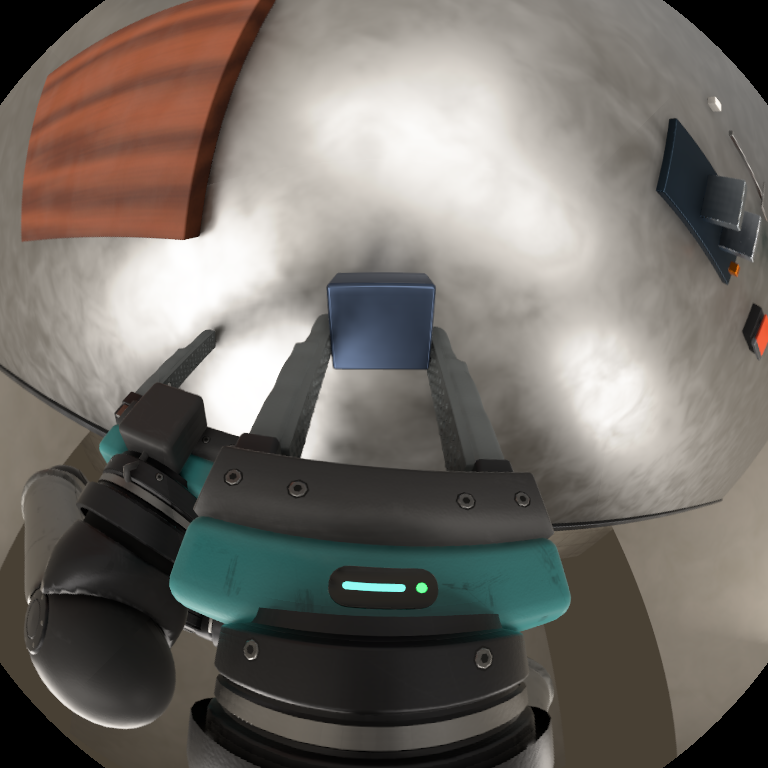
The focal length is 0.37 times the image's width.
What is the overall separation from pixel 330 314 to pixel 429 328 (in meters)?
0.05

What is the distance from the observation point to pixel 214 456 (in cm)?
11.8

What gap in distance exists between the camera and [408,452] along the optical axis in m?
0.29

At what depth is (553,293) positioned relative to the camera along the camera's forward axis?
0.20m

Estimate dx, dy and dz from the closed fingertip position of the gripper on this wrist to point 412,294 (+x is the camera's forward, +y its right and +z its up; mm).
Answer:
(-42, 15, 10)

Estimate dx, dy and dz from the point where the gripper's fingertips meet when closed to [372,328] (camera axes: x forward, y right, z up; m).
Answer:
(-0.033, -0.004, -0.004)

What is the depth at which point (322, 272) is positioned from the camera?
0.642 feet

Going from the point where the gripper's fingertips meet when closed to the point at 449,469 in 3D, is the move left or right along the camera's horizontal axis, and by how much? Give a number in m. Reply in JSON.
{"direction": "right", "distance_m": 0.024}

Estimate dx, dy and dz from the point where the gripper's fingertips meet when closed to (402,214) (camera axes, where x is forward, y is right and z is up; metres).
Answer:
(0.008, 0.014, 0.087)

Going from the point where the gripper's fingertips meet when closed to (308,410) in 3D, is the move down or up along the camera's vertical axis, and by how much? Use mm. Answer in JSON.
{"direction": "down", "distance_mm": 39}

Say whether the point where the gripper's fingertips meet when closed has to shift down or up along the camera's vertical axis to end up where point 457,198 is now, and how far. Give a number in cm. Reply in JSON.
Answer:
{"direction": "up", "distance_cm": 9.9}

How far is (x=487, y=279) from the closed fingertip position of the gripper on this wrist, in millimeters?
99

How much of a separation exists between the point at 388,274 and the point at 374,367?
0.05 meters

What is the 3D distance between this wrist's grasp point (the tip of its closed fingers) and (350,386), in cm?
9.4

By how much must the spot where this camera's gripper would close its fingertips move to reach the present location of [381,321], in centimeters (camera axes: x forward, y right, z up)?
(-3.5, 0.1, -0.1)

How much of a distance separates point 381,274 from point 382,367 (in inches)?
1.89

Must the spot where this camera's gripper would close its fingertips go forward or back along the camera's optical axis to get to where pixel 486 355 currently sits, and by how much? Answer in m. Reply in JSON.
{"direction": "forward", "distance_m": 0.067}

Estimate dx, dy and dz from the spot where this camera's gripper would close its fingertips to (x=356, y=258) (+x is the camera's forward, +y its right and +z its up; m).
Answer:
(0.025, -0.018, 0.060)

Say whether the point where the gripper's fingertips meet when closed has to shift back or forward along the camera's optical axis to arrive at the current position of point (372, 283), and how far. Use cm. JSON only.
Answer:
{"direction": "back", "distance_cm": 4.3}

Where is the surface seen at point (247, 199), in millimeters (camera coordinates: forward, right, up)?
(162, -100, 135)
